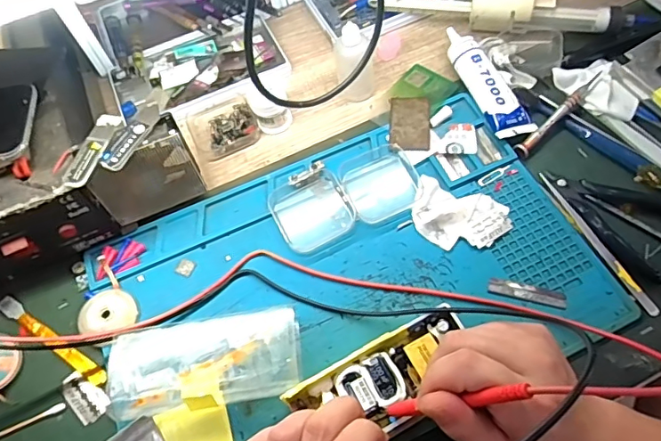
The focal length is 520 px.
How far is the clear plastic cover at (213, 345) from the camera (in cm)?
37.4
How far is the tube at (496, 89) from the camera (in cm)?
49.4
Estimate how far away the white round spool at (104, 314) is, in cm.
41.2
